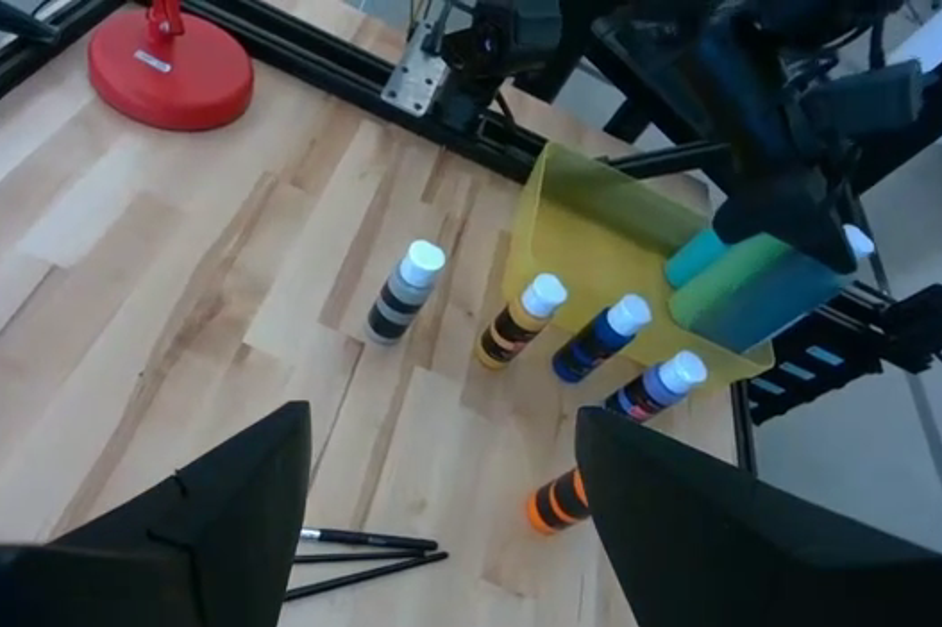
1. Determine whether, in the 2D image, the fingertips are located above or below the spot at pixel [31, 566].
The fingertips appear above the spot at pixel [31, 566] in the 2D image.
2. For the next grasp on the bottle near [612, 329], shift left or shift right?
Compared with the jaws, the bottle near [612, 329] is off to the right.
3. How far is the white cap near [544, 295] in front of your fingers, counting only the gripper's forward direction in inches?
The fingertips would draw even with the white cap near [544, 295] after a forward move of 12.3 inches.
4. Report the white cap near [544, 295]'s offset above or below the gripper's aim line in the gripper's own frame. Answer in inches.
The gripper's vertical error to the white cap near [544, 295], expressed in its own frame, is 2.7 inches down.
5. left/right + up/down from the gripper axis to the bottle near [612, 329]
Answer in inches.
The alignment correction needed for the bottle near [612, 329] in gripper coordinates is 6.4 inches right and 4.1 inches down.
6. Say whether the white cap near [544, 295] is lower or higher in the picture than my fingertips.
The white cap near [544, 295] is higher in the picture.
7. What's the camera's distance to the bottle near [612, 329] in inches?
The camera is separated from the bottle near [612, 329] by 18.1 inches.
